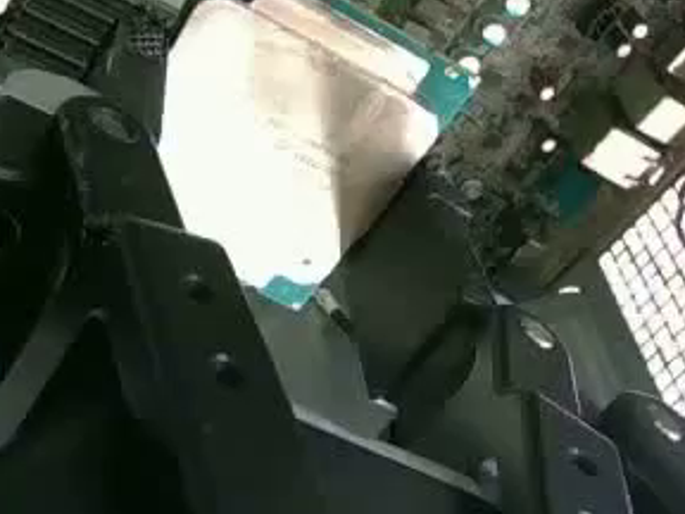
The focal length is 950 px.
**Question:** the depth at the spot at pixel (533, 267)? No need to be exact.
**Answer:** 36 centimeters or so.

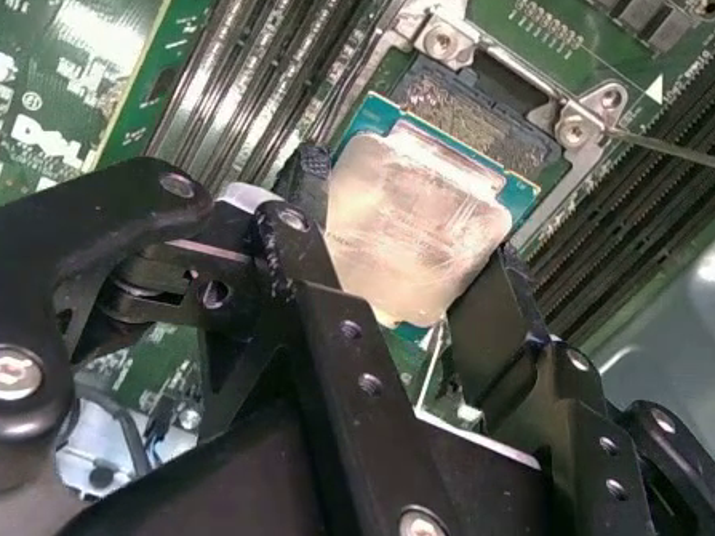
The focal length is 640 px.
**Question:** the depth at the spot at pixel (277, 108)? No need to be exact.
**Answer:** 18 centimeters or so.

